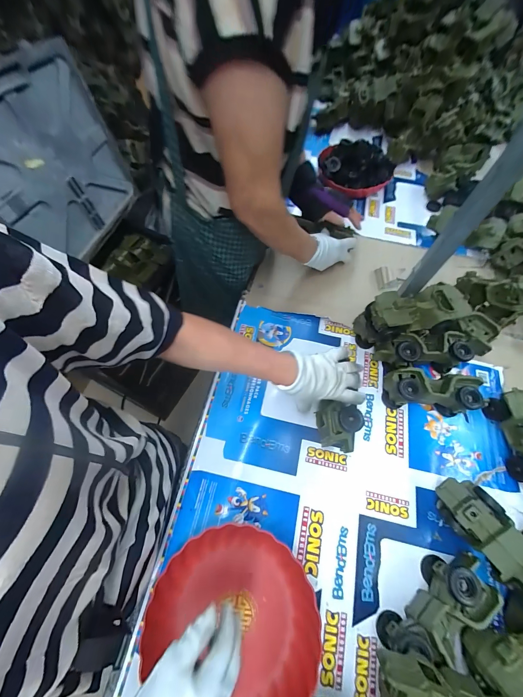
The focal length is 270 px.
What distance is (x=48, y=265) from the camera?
0.612 feet

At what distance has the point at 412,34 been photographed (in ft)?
3.037

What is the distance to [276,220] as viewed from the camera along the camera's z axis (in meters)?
0.469

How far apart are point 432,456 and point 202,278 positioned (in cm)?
63.7

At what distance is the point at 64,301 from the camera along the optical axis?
0.205 meters

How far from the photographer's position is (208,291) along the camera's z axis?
715 mm

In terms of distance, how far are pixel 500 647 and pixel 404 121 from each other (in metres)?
1.325

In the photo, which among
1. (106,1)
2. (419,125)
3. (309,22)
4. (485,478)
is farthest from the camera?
(106,1)

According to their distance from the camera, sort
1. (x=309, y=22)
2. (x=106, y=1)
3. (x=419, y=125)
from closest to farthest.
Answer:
(x=309, y=22) < (x=419, y=125) < (x=106, y=1)

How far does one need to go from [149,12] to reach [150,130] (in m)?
1.006

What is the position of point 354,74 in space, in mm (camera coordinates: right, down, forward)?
(372, -1099, 1089)

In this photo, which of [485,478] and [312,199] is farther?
[312,199]

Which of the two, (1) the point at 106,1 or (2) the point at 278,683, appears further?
(1) the point at 106,1

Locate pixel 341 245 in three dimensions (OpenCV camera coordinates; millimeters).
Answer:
(192, -246, 650)

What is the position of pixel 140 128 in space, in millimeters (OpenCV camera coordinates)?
(-498, -904, 1116)

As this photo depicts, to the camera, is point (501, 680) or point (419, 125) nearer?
point (501, 680)

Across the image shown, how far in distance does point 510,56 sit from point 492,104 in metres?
0.521

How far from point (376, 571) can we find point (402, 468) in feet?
0.574

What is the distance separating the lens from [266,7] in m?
0.375

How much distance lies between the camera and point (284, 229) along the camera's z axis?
1.634 feet

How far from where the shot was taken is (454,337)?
22.28 inches

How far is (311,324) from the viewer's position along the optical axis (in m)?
0.655

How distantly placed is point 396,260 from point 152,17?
2.253 ft
